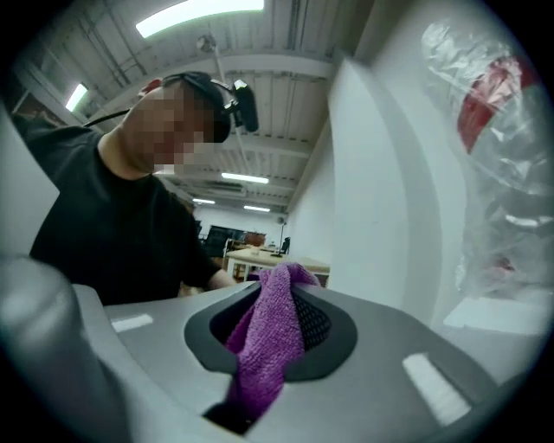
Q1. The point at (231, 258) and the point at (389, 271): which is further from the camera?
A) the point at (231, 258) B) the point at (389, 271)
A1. A)

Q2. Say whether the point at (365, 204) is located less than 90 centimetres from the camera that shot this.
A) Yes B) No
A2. A)

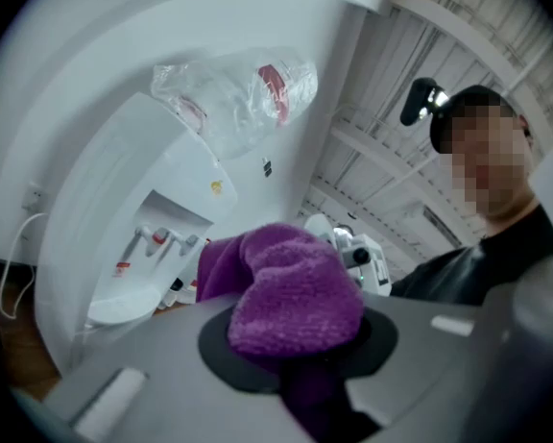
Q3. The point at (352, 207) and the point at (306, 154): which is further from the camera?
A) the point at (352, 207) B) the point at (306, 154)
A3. A)

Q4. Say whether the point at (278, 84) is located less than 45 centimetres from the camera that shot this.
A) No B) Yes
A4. B)

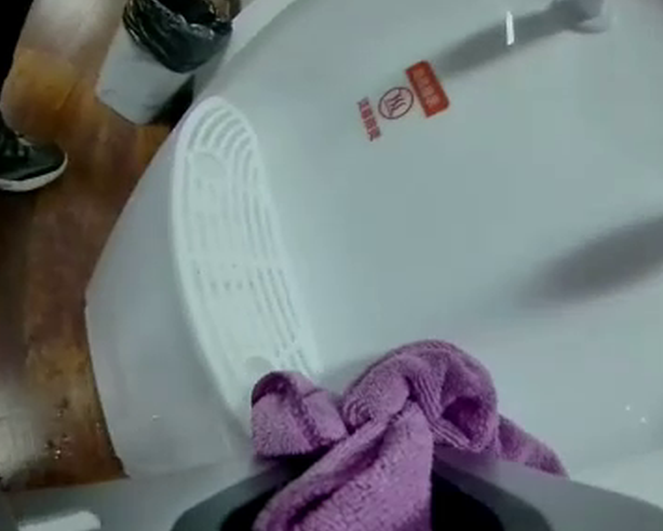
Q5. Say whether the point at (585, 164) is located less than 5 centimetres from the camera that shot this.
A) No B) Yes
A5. A)

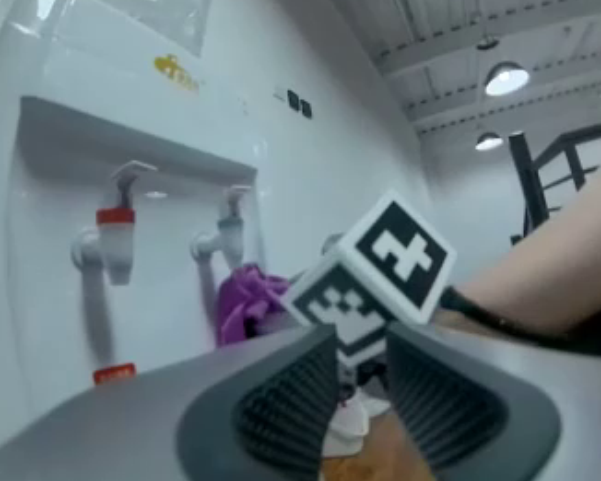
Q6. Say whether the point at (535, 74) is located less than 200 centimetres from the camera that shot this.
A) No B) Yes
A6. A)

